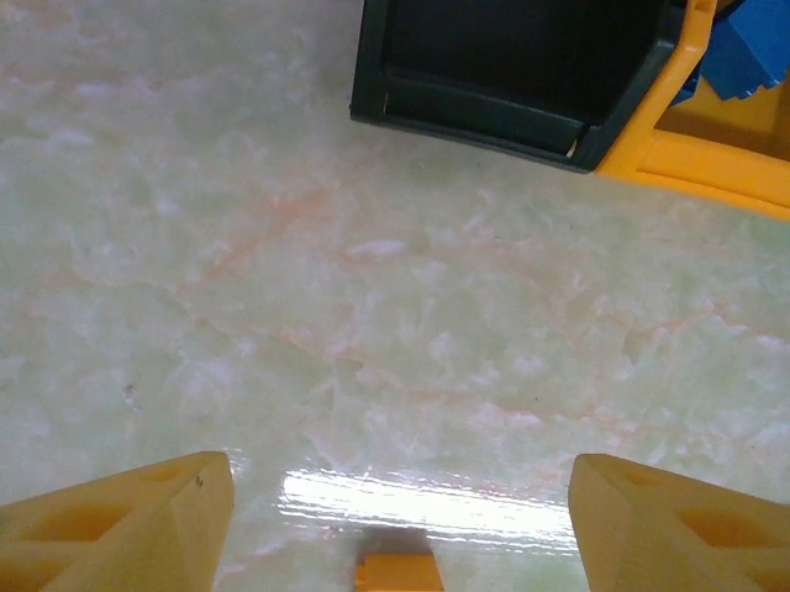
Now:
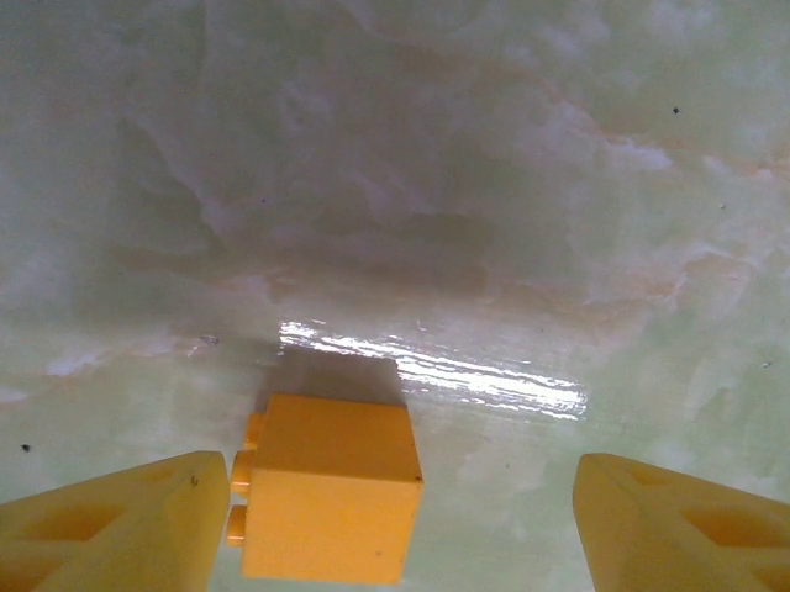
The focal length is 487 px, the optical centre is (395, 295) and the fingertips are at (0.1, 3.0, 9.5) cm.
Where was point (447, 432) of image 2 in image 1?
[456, 566]
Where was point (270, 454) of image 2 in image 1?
[374, 584]
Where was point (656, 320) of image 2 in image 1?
[552, 493]
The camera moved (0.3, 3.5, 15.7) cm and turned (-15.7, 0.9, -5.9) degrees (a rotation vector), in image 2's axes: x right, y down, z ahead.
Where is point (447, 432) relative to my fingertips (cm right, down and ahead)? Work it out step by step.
Same point in image 1: (456, 566)
Lens distortion: small
Without the rotation = (456, 566) rotated by (15.7, -0.9, 5.9) degrees = (424, 415)
Parallax in x = 424 - 447 = -23 px
Pixels from centre = 424 - 395 = 29 px
Depth = (focal length * move right - pixels from centre * move ahead) / parallax = (487 * 0.3 - 29 * 15.7) / (-23) = (146.1 - 455.3) / (-23) = -309.2 / (-23) = 13.4 cm
Right of the camera = (x - centre x) * depth / focal length = (447 - 395) * 13.4 / 487 = 1.4 cm
Down from the camera = (y - centre y) * depth / focal length = (432 - 295) * 13.4 / 487 = 3.8 cm
From the fingertips = (right, down, depth) - fingertips = (1.4, 3.8, 13.4) - (0.1, 3.0, 9.5) = (1.3, 0.8, 3.9) cm
Is that point where the fingertips would close? no
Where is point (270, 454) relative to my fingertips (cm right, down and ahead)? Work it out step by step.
Same point in image 1: (374, 584)
Lens distortion: small
Without the rotation = (374, 584) rotated by (15.7, -0.9, 5.9) degrees = (349, 422)
Parallax in x = 349 - 270 = 79 px
Pixels from centre = 349 - 395 = -46 px
Depth = (focal length * move right - pixels from centre * move ahead) / parallax = (487 * 0.3 - (-46) * 15.7) / 79 = (146.1 - (-722.2)) / 79 = 868.3 / 79 = 11.0 cm
Right of the camera = (x - centre x) * depth / focal length = (270 - 395) * 11.0 / 487 = -2.8 cm
Down from the camera = (y - centre y) * depth / focal length = (454 - 295) * 11.0 / 487 = 3.6 cm
From the fingertips = (right, down, depth) - fingertips = (-2.8, 3.6, 11.0) - (0.1, 3.0, 9.5) = (-2.9, 0.6, 1.5) cm
Is that point where the fingertips would close? maybe
